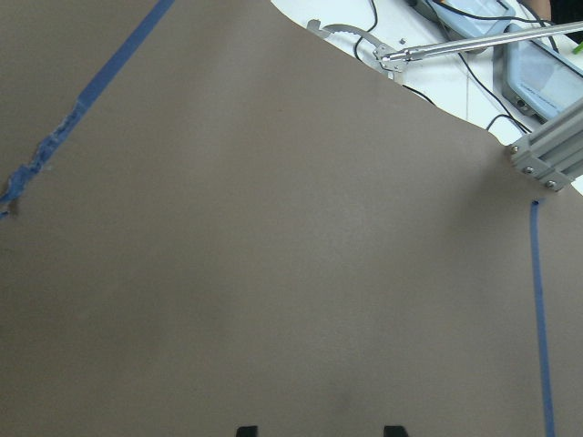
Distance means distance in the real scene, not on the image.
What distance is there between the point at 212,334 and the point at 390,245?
0.515 feet

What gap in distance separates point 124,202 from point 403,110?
0.281m

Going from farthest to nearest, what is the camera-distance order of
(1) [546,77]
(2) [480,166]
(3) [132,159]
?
(1) [546,77] > (2) [480,166] > (3) [132,159]

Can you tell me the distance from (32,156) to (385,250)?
0.803ft

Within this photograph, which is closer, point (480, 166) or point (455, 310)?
point (455, 310)

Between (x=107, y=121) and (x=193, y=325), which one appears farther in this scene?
(x=107, y=121)

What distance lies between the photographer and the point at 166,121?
0.295 meters

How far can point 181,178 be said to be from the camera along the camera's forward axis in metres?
0.280

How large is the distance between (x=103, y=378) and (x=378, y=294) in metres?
0.183

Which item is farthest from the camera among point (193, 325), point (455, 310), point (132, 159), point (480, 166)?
point (480, 166)

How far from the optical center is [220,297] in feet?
0.837

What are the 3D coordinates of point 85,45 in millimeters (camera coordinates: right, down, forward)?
(-145, -123, 296)

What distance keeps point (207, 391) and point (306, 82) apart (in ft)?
0.874

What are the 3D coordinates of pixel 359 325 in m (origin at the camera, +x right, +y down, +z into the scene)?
(0.045, 0.070, 0.286)

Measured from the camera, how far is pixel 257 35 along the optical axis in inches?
14.77

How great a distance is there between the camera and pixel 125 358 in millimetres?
219

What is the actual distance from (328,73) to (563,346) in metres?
0.316

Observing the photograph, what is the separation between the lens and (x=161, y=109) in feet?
0.978

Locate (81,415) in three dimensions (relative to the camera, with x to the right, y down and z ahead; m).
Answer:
(-0.100, 0.093, 0.201)

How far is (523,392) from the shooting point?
318mm

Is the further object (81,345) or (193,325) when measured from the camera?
(193,325)

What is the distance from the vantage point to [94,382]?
0.209 meters

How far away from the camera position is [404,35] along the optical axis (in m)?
0.689
